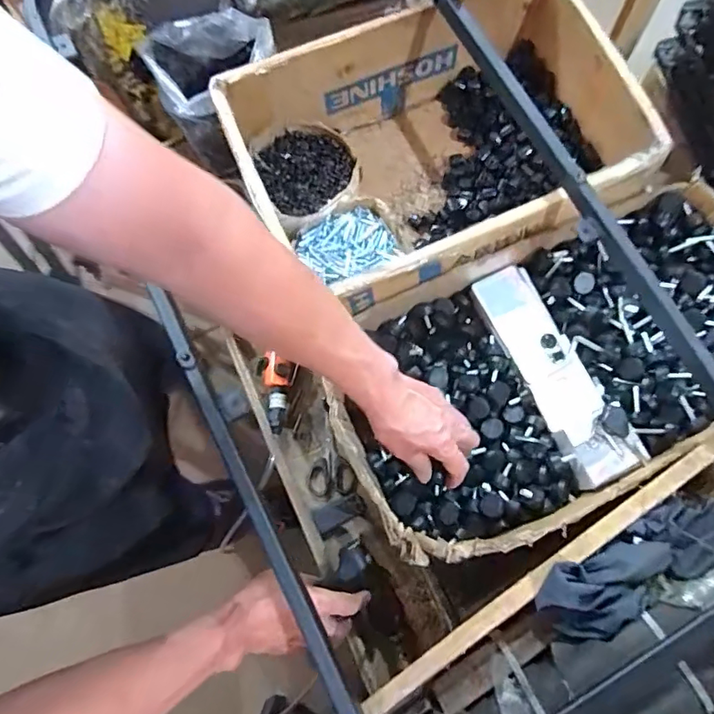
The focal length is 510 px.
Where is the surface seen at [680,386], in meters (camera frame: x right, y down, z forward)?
(0.421, 0.038, 0.613)

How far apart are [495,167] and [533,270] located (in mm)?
195

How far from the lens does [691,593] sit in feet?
1.573

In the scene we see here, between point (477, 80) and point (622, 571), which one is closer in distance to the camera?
point (622, 571)

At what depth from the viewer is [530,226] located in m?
0.639

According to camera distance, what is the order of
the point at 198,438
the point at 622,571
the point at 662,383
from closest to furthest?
1. the point at 622,571
2. the point at 662,383
3. the point at 198,438

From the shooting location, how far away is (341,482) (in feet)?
2.478

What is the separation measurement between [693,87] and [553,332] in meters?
1.277

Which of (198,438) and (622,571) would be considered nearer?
(622,571)

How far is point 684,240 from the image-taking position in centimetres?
67.2

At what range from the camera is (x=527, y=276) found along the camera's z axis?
0.695 metres

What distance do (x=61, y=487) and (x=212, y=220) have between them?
341 millimetres

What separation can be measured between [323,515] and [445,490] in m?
0.206

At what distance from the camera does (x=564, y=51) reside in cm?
74.1

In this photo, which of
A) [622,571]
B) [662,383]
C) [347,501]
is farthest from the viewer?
[347,501]

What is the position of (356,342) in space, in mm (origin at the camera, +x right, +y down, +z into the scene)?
(4, -13, 501)

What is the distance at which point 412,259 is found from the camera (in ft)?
2.030

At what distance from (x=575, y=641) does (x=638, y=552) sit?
0.112m

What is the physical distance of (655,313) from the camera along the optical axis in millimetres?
536

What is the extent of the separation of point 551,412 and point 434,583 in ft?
0.920

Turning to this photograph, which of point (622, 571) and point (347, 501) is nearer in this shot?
point (622, 571)

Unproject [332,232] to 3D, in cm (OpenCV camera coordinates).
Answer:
(-2.9, -17.6, 74.3)

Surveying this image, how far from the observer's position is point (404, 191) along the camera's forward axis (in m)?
0.831
